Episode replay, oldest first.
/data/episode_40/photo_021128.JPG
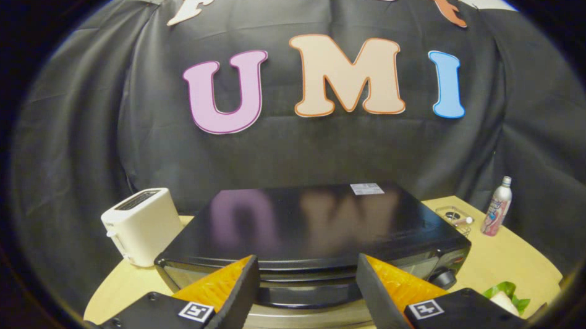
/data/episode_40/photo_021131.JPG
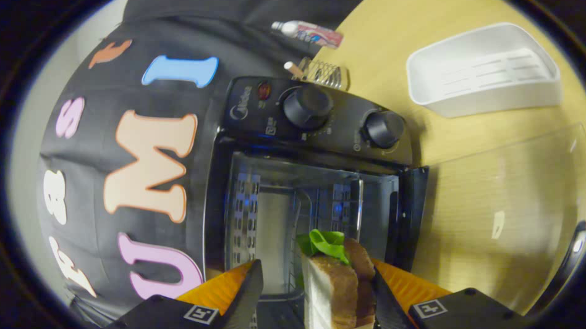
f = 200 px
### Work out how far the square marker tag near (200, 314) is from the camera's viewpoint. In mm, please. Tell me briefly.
Close to 54 mm.

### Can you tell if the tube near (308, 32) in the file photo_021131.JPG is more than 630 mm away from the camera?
no

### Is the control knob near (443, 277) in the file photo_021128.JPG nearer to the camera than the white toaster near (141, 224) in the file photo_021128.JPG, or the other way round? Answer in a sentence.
I'd say the control knob.

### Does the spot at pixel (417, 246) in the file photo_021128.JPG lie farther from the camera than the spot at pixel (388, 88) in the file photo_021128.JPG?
no

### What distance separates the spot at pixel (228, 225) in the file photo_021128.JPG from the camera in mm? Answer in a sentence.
It's roughly 229 mm from the lens.

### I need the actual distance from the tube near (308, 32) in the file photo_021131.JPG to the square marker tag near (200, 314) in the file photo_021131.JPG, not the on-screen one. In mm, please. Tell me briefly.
578 mm

